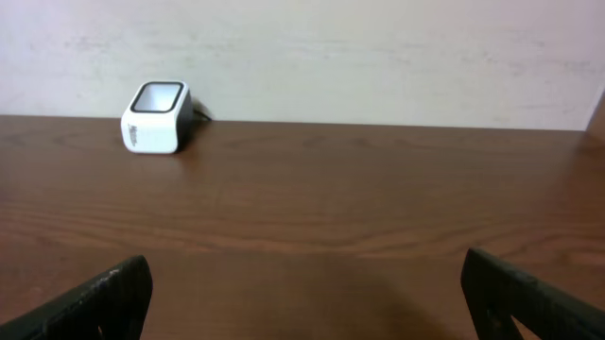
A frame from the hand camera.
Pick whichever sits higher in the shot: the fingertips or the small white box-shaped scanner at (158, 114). The small white box-shaped scanner at (158, 114) is higher in the shot.
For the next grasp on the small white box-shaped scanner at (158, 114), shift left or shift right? From what I can see, left.
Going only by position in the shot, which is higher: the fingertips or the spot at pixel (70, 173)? In the shot, the spot at pixel (70, 173) appears higher than the fingertips.
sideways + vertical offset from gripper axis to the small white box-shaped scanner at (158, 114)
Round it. Move 22 cm to the left and 5 cm down.
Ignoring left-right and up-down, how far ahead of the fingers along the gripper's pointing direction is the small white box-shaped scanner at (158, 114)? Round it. Looks like 39 cm.
